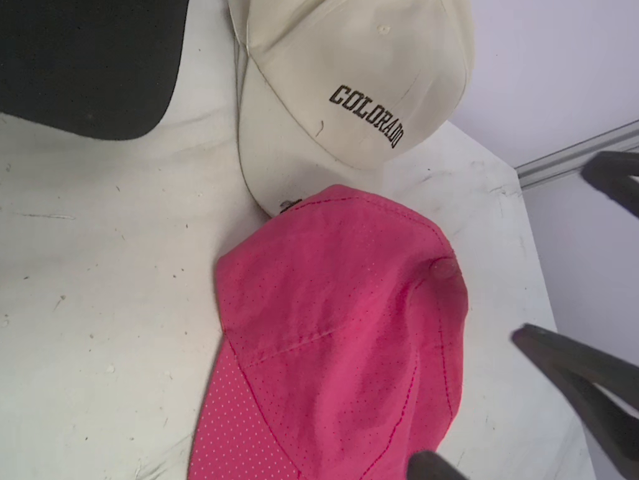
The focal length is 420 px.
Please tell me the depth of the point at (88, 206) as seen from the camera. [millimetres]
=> 211 mm
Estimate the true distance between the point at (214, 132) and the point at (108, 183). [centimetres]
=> 9.9 cm
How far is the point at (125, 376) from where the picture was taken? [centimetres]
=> 20.4 cm
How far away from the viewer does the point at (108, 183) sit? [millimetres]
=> 224 mm
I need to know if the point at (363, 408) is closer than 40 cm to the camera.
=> yes
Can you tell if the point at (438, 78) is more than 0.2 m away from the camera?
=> yes
